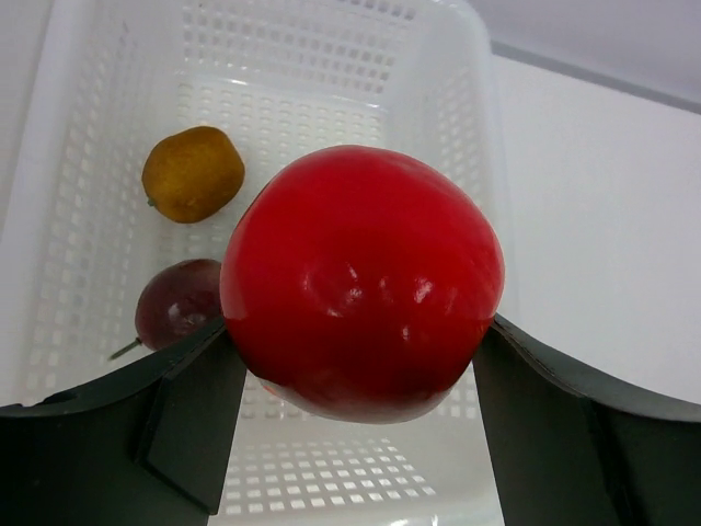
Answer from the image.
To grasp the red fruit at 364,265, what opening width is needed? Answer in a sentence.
That'd be about 6.9 cm.
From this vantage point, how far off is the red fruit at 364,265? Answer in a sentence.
It's roughly 9.6 cm from the lens.
